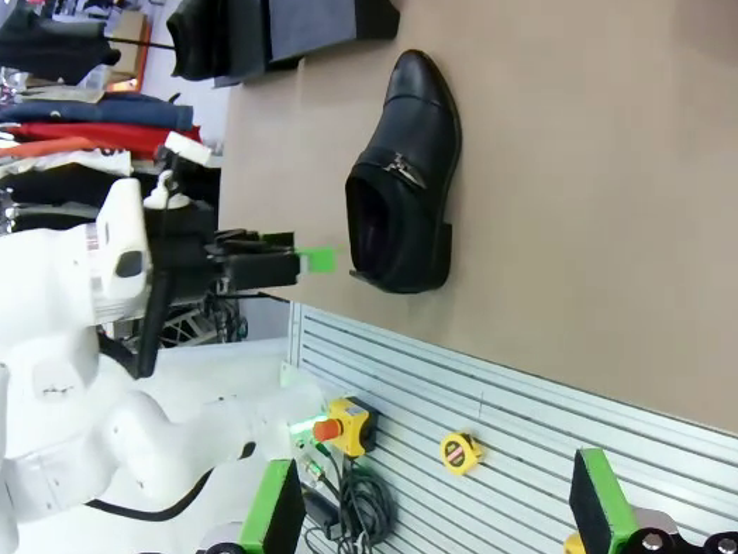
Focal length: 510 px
<question>Width of the shoe at (397, 182) please. In centimeters, please.</question>
<answer>10.2 centimeters.</answer>
<question>How much distance separates the camera from the shoe at (397, 182), in centimeters?</question>
<answer>48.9 centimeters.</answer>
<question>Estimate the camera's range to the yellow tape measure. In centimeters, please.</question>
<answer>71.6 centimeters.</answer>
